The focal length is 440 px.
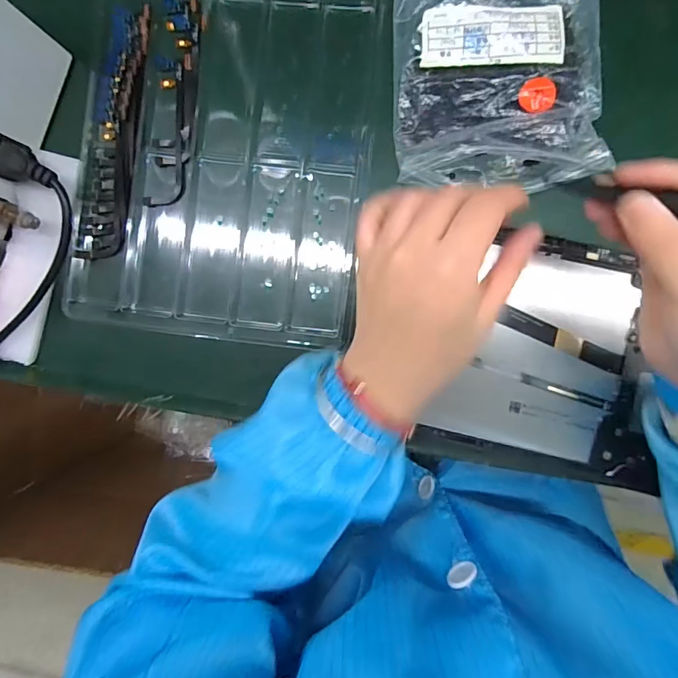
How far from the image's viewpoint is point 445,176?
31.3cm

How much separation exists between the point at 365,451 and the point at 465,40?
27.8cm

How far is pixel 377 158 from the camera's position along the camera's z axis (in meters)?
0.31

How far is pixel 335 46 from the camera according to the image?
30.6 cm

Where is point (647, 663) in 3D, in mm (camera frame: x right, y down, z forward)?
(142, 148, 215)

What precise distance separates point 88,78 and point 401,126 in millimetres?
237

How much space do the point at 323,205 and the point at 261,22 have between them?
0.463 ft

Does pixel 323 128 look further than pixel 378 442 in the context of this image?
Yes

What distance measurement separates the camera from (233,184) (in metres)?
0.32

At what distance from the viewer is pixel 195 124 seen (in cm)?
31.9

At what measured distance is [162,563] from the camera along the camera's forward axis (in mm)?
261

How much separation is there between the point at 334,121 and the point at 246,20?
9.8 cm

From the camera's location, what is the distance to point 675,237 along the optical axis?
7.19 inches

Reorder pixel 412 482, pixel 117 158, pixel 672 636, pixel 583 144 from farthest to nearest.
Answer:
pixel 412 482
pixel 117 158
pixel 583 144
pixel 672 636

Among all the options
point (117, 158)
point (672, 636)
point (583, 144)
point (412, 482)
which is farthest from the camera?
point (412, 482)

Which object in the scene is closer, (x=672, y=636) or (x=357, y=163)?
(x=672, y=636)

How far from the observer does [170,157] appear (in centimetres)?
31.9

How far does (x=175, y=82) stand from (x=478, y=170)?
0.24 metres

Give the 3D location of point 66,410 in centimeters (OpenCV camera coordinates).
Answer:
(-49.0, 12.4, 80.5)

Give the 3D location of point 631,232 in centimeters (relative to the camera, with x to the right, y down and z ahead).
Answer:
(13.0, -4.8, 19.1)

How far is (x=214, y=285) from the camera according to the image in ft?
1.09

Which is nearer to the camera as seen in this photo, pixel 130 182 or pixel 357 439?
pixel 357 439

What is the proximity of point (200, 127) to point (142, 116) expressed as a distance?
4.4 cm
